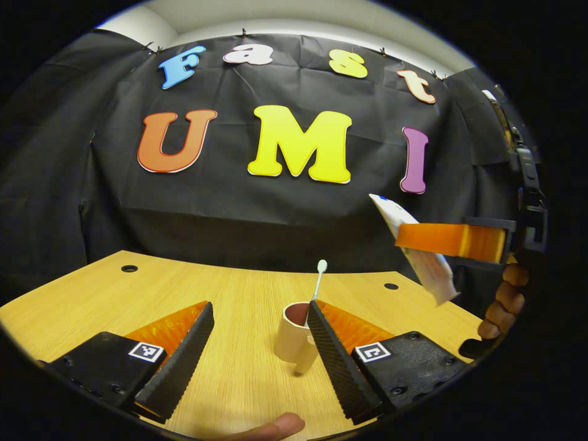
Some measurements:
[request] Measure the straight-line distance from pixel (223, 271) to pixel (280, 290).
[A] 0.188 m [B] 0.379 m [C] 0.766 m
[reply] A
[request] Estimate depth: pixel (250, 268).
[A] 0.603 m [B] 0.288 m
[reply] A
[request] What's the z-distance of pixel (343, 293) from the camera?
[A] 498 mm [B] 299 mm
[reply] A
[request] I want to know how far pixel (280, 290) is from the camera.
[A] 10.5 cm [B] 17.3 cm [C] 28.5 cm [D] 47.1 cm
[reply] D
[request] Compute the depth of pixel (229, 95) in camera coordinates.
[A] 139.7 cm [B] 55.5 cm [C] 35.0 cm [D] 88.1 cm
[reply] B
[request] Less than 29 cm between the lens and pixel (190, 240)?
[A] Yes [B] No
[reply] B
